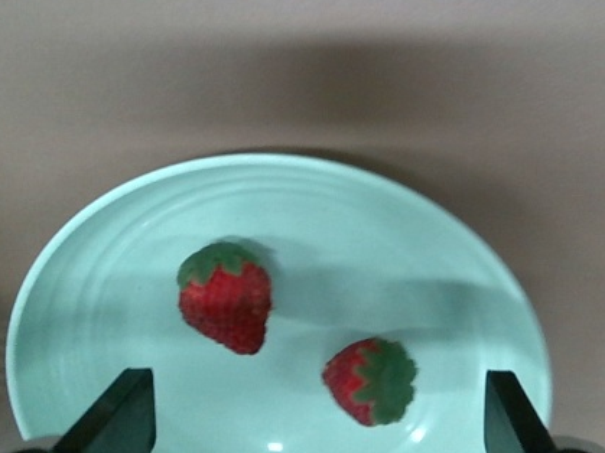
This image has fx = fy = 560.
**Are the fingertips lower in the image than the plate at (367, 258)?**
yes

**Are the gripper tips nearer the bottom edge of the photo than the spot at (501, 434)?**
no

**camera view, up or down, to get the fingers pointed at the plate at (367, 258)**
up

